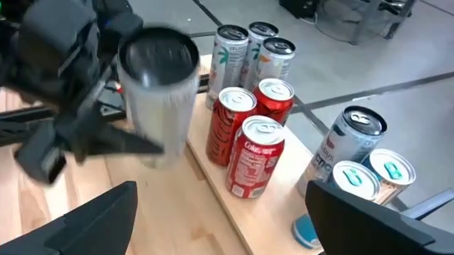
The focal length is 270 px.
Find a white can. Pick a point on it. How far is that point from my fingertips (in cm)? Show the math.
Where the fingertips would meet: pixel (228, 194), depth ≈ 10.9 cm
White can: pixel (158, 53), depth ≈ 18.4 cm
Forward = object depth − fingertip depth = 18.4 − 10.9 = 7.5 cm
Right of the fingertips ≈ -4.0 cm
Down from the fingertips ≈ -8.3 cm
Total distance = √(forward² + right² + down²) = √(7.5² + (-4.0)² + (-8.3)²) = 11.9 cm
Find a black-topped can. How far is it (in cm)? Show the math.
Pixel: (231, 43)
Edges: (211, 65), (239, 69)
Apparent size = √((239 − 211)² + (69 − 65)²) = 28 px
True size ≈ 5.0 cm
Distance = focal length × true size ÷ apparent size = 270 × 5.0 ÷ 28 = 48.2 cm
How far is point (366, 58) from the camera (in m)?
2.660
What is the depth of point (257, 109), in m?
0.413
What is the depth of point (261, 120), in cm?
35.8
